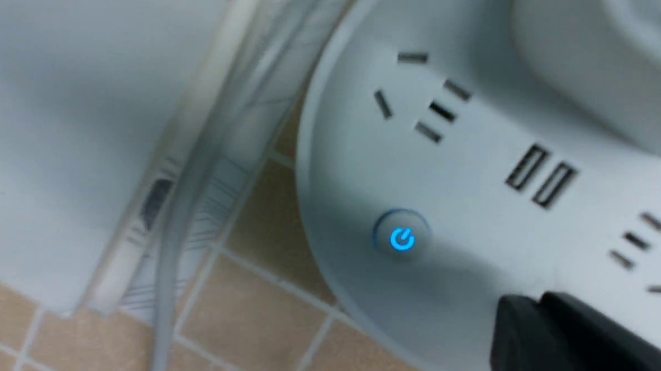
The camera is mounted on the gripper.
<question>Camera distance of the blue button near (402,238) (millimetres)? Roughly is fine. Tell me briefly.</question>
<answer>Roughly 141 millimeters.</answer>
<question>What distance is the spot at pixel (290,115) from the camera at (millimetres)? Roughly is fine. Tell me briefly.</question>
<answer>I'd estimate 169 millimeters.</answer>
<question>Give me the depth of the spot at pixel (603,188). In millimetres, please. Roughly is fine. Tell me briefly.</question>
<answer>133 millimeters or so.</answer>
<question>Tell me how far into the scene the spot at pixel (166,291) sits, measured from the camera. In millimetres, please. Roughly is fine. Tell me briefly.</question>
<answer>About 183 millimeters from the camera.</answer>
<question>Let me know the depth of the spot at pixel (509,362). In millimetres, please. Roughly is fine. Tell me briefly.</question>
<answer>Its depth is about 88 millimeters.</answer>
<question>Report the depth value at the spot at pixel (617,57). In millimetres, please. Roughly is fine. Tell me briefly.</question>
<answer>Looks like 92 millimeters.</answer>
<question>What's the depth to the spot at pixel (293,126) (millimetres)? Roughly is fine. Tell me briefly.</question>
<answer>It's about 171 millimeters away.</answer>
<question>How far does the camera sit from the spot at pixel (60,202) (millimetres)? Roughly is fine. Tell me briefly.</question>
<answer>Estimated at 145 millimeters.</answer>
